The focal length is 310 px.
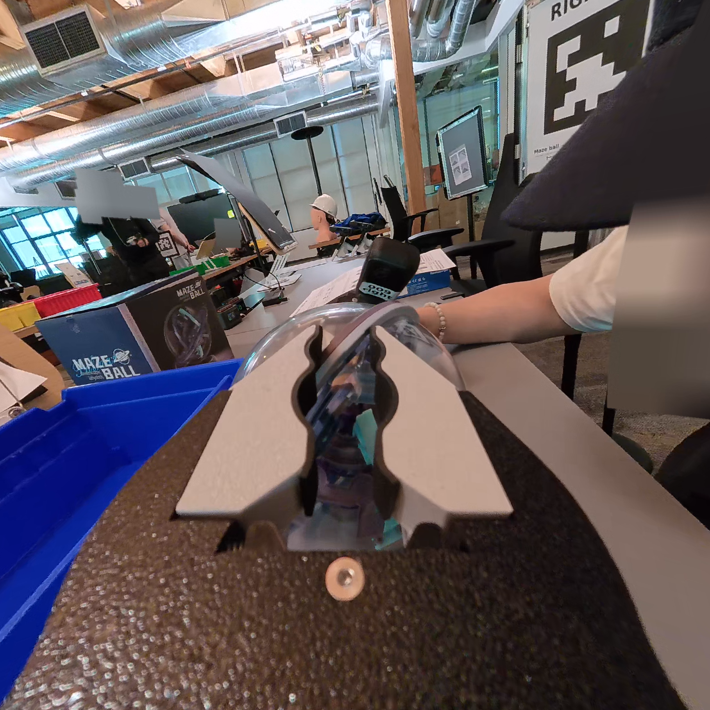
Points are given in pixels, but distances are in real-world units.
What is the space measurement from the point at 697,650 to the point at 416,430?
7.19 inches

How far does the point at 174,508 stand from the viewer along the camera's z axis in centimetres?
6.2

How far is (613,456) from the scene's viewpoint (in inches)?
9.42

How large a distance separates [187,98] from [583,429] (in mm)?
6558

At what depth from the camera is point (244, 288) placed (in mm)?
4295

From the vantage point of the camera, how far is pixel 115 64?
290.1cm

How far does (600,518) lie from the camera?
19.9cm

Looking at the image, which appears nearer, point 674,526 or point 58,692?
point 58,692

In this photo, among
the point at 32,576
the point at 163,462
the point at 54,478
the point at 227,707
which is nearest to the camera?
the point at 227,707

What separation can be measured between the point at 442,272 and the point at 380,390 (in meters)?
0.708

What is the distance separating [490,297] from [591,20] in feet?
1.788

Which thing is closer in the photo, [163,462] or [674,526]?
[163,462]

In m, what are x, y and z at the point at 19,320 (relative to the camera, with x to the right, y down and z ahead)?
(-1.623, -0.169, 1.485)

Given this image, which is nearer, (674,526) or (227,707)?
(227,707)

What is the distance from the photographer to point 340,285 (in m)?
0.916

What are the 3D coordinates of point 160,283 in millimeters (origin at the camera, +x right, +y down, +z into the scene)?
(-289, -107, 462)

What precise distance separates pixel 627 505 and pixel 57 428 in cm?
48.8

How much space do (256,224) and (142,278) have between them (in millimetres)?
2849

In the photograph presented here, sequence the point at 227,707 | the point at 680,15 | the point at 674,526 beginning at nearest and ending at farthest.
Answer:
the point at 227,707, the point at 680,15, the point at 674,526

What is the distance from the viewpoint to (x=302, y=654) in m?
0.041

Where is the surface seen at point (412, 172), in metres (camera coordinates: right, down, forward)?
(0.646, -2.070, 3.649)

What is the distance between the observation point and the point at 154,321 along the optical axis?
17.39 inches

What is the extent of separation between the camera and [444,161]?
1599mm
